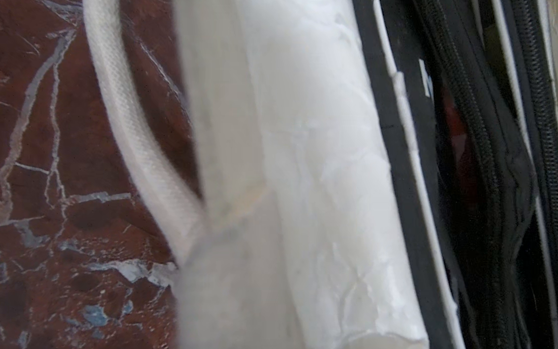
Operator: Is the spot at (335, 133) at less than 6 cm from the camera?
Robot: nope
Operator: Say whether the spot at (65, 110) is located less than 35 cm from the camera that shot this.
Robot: yep
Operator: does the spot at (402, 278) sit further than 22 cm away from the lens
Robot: nope
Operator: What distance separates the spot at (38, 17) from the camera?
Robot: 18.0 cm
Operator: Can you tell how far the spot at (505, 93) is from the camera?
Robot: 13.2 cm
